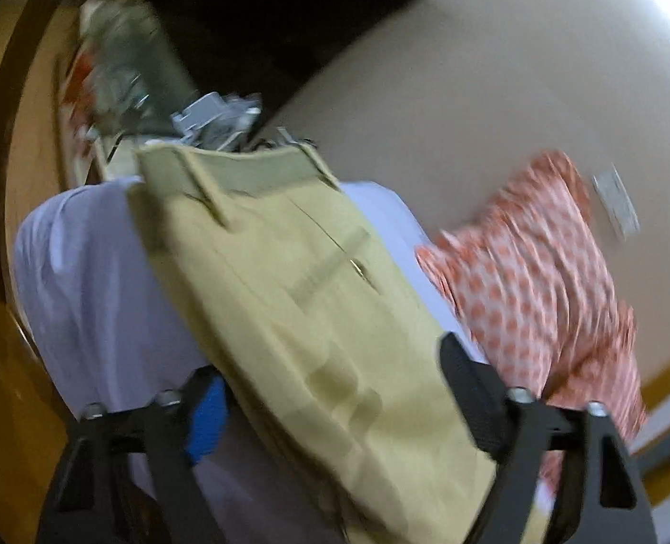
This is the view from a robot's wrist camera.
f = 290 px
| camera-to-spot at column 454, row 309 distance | 18.1 inches |
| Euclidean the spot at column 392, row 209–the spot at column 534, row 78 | 20.3 inches |
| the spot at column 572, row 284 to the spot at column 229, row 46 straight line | 38.9 inches |
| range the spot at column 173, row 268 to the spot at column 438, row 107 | 26.8 inches |
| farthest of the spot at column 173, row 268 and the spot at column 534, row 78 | the spot at column 534, row 78 |
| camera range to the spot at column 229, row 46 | 21.9 inches |
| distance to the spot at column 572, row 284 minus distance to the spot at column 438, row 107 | -4.5 inches |
